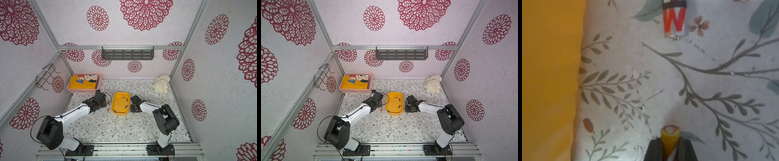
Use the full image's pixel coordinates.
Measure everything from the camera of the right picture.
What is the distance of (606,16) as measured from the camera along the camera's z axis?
0.344 ft

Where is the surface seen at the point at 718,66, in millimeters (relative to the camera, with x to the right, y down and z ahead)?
(40, -8, 95)

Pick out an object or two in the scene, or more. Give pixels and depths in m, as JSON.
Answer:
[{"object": "held battery", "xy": [669, 134], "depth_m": 0.096}]

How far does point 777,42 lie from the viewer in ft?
0.28

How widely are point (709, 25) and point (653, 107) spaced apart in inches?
2.26

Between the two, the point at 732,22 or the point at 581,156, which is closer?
the point at 732,22

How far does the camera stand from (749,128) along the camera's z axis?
0.320 ft

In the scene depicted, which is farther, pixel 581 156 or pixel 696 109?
pixel 581 156

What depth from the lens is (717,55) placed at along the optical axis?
94 mm

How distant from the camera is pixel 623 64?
0.356 ft

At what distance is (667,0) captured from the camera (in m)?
0.08

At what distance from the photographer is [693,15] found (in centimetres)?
9.2

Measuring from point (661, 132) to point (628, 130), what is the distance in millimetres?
27

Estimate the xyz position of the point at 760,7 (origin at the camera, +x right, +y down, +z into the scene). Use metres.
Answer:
(0.061, -0.037, 0.082)

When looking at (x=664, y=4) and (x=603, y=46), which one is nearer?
(x=664, y=4)

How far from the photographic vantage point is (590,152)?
12.7cm

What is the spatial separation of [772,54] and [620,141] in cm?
10.5

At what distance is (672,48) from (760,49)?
0.164 feet
